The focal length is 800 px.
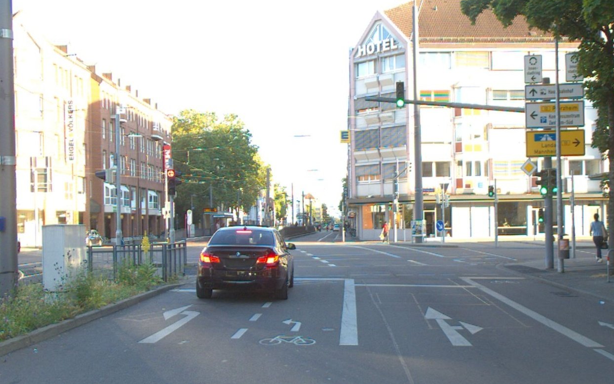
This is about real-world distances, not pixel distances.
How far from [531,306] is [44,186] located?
60.2 metres

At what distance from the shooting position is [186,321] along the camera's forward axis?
13.1 m

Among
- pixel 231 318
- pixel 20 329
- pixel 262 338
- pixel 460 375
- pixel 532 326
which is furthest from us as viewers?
pixel 231 318

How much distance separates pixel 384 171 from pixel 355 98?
291 inches

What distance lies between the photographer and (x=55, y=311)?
11911mm

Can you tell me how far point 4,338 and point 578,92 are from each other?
21181 millimetres

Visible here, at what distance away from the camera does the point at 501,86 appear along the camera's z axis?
230 feet

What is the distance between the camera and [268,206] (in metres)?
76.0

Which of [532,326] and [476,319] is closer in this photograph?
[532,326]

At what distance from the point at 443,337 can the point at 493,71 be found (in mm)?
61623

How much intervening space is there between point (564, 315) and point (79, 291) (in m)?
8.60

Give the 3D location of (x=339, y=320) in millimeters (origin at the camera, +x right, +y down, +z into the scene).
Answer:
(548, 2047, 13245)

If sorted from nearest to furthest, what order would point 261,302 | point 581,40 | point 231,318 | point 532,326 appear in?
point 532,326, point 231,318, point 261,302, point 581,40

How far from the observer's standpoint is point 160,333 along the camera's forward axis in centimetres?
1177

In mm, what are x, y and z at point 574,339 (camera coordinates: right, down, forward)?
(3811, 2005, 11183)

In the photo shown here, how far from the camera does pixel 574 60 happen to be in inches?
1042

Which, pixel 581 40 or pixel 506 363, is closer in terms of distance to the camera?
pixel 506 363

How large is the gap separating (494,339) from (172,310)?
6.26 metres

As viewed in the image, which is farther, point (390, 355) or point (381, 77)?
point (381, 77)

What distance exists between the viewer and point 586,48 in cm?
2166

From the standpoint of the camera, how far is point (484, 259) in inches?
1300

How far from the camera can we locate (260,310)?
14784mm

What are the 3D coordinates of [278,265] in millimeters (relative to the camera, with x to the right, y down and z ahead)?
(-571, 1407, 15974)
